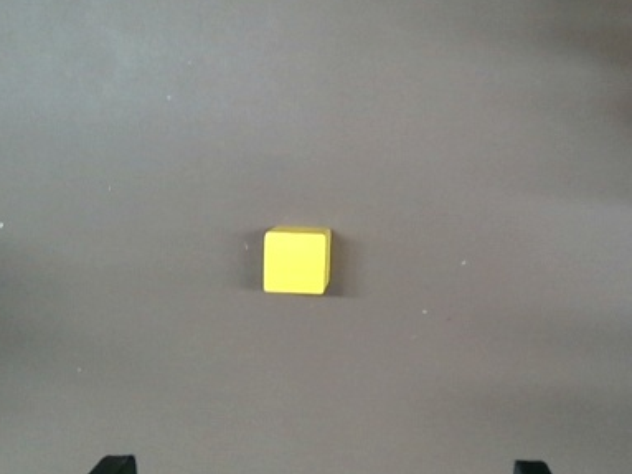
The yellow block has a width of 5.4 cm.
